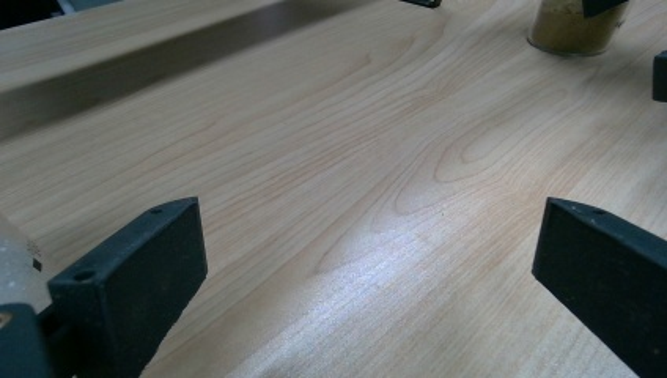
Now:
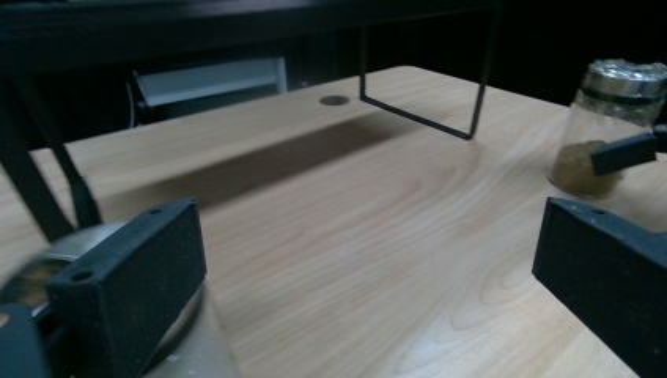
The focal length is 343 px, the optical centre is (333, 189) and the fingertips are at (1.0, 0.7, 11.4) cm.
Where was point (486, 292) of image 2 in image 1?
[443, 168]
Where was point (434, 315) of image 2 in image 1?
[374, 201]
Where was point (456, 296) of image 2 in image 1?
[404, 177]
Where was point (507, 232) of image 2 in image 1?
[474, 100]
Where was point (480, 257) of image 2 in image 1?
[441, 133]
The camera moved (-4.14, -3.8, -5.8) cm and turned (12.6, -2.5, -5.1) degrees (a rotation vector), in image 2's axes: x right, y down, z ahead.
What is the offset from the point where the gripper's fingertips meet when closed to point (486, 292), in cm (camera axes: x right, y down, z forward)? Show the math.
Match in image 1: (443, 168)
Lens distortion: small
Corrected for the turn = (443, 168) rotated by (-12.6, 2.5, 5.1) degrees = (460, 255)
Parallax in y = 255 - 292 = -37 px
Pixels from centre = 255 - 189 = 66 px
Depth = (focal length * move down - pixels from centre * move ahead) / parallax = (343 * (-3.8) - 66 * (-5.8)) / (-37) = (-1303.4 - (-382.8)) / (-37) = -920.6 / (-37) = 24.9 cm
Right of the camera = (x - centre x) * depth / focal length = (486 - 333) * 24.9 / 343 = 11.1 cm
Down from the camera = (y - centre y) * depth / focal length = (292 - 189) * 24.9 / 343 = 7.5 cm
Offset = (right, down, depth) - fingertips = (11.1, 7.5, 24.9) - (1.0, 0.7, 11.4) = (10.1, 6.8, 13.5) cm
Between the fingers? no
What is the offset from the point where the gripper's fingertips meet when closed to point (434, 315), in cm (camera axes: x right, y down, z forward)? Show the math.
Match in image 1: (374, 201)
Lens distortion: small
Corrected for the turn = (374, 201) rotated by (-12.6, 2.5, 5.1) degrees = (386, 283)
Parallax in x = 386 - 434 = -48 px
Pixels from centre = 386 - 333 = 53 px
Depth = (focal length * move right - pixels from centre * move ahead) / parallax = (343 * (-4.14) - 53 * (-5.8)) / (-48) = (-1420.02 - (-307.4)) / (-48) = -1112.62 / (-48) = 23.2 cm
Right of the camera ~ 6.9 cm
Down from the camera ~ 8.6 cm
Offset = (right, down, depth) - fingertips = (6.9, 8.6, 23.2) - (1.0, 0.7, 11.4) = (5.9, 7.9, 11.8) cm
Between the fingers? no
